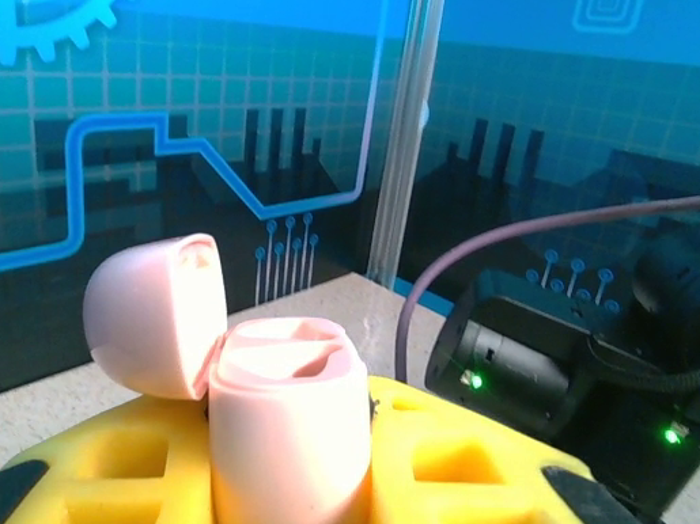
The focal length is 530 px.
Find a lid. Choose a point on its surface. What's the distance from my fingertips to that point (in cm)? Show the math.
Where the fingertips would meet: pixel (292, 407), depth ≈ 9.3 cm
Lid: pixel (154, 302), depth ≈ 7.1 cm
Ahead = object depth − fingertip depth = 7.1 − 9.3 = -2.2 cm
Right of the fingertips ≈ -1.9 cm
Down from the fingertips ≈ -2.2 cm
Total distance = √(ahead² + right² + down²) = √((-2.2)² + (-1.9)² + (-2.2)²) = 3.6 cm
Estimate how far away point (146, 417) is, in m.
0.076
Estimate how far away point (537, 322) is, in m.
0.240
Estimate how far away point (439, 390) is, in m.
0.258
